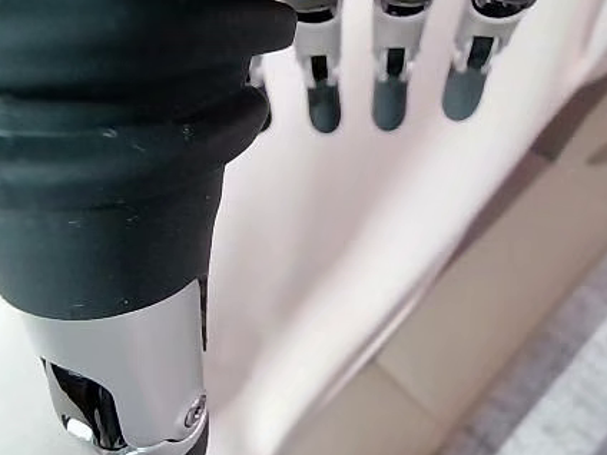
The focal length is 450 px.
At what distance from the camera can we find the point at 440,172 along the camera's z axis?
0.314 m

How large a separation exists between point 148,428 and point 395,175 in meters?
0.257

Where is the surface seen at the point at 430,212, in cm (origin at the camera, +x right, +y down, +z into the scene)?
(9.1, -1.1, 32.1)

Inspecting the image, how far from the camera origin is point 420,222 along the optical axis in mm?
321

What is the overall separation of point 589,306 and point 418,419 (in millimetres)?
340

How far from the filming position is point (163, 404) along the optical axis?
72 millimetres

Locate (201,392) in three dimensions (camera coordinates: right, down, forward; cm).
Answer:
(-1.8, 2.9, 8.1)

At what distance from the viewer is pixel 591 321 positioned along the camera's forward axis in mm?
540

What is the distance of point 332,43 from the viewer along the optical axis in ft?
0.499

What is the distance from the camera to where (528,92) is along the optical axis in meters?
0.320

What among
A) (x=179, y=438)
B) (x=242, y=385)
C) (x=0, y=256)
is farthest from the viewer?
(x=242, y=385)

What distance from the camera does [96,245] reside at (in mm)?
54

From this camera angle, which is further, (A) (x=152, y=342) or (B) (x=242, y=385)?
(B) (x=242, y=385)

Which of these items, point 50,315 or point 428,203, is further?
point 428,203

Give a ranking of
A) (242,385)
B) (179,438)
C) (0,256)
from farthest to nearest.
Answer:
(242,385), (179,438), (0,256)

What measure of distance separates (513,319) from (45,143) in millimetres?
372

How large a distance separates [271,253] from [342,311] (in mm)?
76

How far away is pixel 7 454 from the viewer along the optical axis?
250mm

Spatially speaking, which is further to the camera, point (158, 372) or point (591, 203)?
point (591, 203)

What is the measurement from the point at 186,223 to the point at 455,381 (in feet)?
1.114

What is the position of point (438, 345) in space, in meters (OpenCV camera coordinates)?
(0.108, 0.094, 0.353)

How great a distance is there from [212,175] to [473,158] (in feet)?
0.962

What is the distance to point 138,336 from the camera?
6.3 centimetres
